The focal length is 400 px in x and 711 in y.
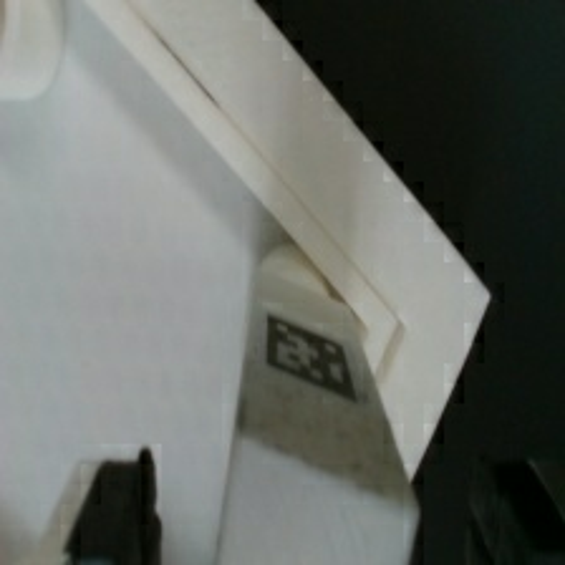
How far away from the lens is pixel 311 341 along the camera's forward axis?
10.1 cm

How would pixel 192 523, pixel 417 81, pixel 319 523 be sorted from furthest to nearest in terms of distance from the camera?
pixel 192 523 → pixel 417 81 → pixel 319 523

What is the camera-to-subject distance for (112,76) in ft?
0.476

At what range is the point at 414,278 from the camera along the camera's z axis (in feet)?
0.426

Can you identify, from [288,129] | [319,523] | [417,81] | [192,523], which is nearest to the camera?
[319,523]

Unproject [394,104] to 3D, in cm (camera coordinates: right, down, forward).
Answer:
(4.0, -3.7, 15.0)

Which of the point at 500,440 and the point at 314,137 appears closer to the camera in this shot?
the point at 314,137

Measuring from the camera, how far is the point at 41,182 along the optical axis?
14.9cm

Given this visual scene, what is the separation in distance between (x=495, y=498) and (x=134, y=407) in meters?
0.133

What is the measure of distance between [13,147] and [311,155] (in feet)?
0.364

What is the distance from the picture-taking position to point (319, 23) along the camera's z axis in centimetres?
14.5

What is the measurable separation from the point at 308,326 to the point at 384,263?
1.35 inches

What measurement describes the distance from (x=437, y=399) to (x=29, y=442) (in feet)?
0.521

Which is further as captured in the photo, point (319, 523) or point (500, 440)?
point (500, 440)

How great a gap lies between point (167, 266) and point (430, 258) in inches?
3.78

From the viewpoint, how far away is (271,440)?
0.218 ft

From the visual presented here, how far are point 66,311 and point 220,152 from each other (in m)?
0.078

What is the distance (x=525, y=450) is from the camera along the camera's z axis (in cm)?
16.9

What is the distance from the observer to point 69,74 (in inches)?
5.69

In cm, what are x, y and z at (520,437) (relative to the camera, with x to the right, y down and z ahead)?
(9.8, 3.8, 16.8)

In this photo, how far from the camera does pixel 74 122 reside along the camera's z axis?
0.147 metres

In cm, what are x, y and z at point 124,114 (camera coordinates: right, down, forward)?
(-5.9, -3.4, 14.7)
